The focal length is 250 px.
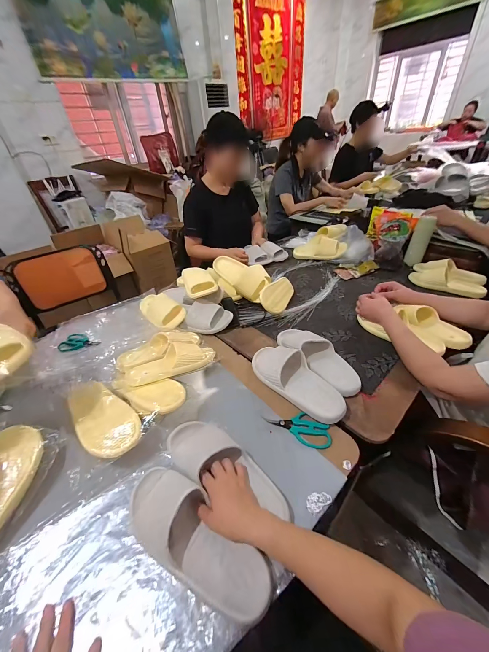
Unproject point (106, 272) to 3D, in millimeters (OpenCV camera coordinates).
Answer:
(-866, -337, 1559)

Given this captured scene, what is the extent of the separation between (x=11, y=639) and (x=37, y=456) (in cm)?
25.0

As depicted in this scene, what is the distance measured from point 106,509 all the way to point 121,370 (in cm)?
31.8

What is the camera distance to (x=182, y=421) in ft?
1.896

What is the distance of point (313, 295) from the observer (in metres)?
1.004

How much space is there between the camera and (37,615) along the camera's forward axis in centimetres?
36.2

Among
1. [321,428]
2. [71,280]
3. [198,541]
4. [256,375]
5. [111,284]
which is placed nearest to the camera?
[198,541]

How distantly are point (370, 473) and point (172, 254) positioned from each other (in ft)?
8.366

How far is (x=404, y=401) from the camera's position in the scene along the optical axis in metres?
0.599

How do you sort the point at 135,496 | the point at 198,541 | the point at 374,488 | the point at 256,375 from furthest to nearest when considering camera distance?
the point at 374,488 → the point at 256,375 → the point at 135,496 → the point at 198,541

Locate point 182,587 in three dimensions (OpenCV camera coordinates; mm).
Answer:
(-93, 393, 373)

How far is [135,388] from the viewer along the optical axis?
2.026 feet

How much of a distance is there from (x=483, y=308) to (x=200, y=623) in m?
0.986

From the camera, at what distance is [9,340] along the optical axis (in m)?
0.491

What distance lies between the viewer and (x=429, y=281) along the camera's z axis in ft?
3.332

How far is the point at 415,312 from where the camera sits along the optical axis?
2.506 feet

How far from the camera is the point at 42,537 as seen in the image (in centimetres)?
42.7

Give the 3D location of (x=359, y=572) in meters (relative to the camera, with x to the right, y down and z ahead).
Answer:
(0.142, 0.304, 0.307)

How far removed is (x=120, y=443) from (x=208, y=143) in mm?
1361

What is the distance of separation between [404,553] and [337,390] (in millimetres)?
833

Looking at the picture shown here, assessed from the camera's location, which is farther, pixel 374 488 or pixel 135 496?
pixel 374 488

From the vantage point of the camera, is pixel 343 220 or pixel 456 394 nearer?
pixel 456 394

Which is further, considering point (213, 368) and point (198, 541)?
point (213, 368)
